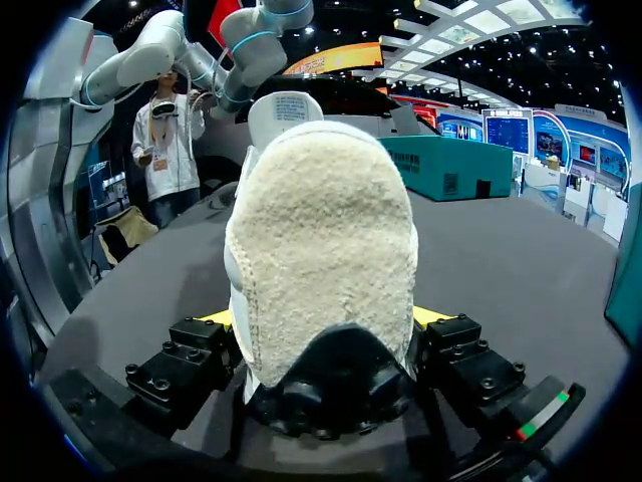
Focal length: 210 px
Measured from the camera, pixel <403, 90> is 4.83 m away.
Measured from the camera, pixel <453, 93> is 4.73 m away.
Measured from the camera, pixel <491, 165> is 0.39 m away.
Measured from the camera, pixel <447, 154> is 0.37 m away.
Measured from the camera, pixel <404, 217> is 0.06 m away.
Measured from the camera, pixel <472, 108> is 4.71 m away.
